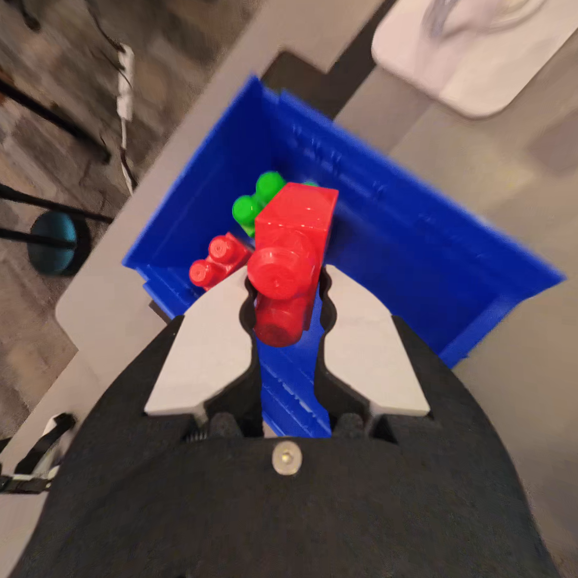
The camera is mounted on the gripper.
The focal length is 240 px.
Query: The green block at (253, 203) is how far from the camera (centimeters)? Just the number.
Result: 23.3
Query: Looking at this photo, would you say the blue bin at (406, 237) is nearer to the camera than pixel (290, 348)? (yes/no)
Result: Yes.
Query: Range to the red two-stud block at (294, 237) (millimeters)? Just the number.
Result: 96
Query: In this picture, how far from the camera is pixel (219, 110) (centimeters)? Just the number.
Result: 33.4
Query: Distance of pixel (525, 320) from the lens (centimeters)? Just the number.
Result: 24.0
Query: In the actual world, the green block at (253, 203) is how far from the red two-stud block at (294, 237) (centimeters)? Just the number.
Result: 15.4
